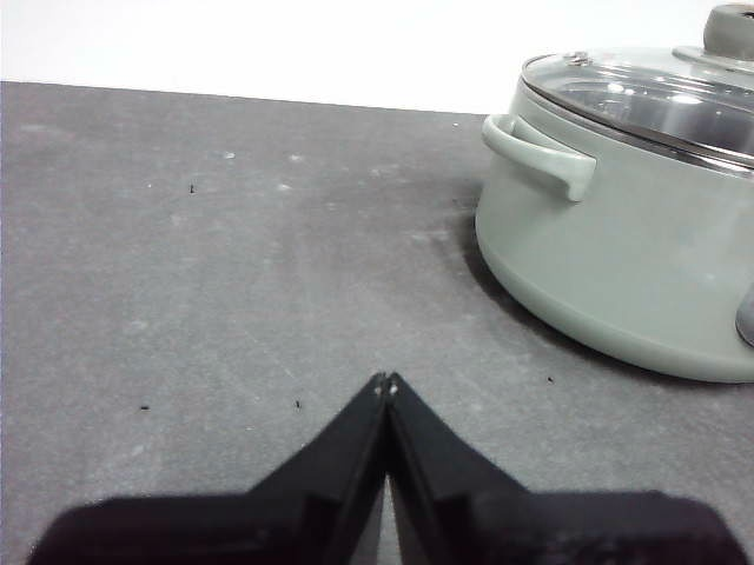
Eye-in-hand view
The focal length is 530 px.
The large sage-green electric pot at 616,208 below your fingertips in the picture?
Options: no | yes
no
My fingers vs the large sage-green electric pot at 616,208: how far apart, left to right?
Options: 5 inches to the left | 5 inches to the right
5 inches to the right
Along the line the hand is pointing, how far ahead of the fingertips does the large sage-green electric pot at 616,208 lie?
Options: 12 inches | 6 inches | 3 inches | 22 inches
6 inches
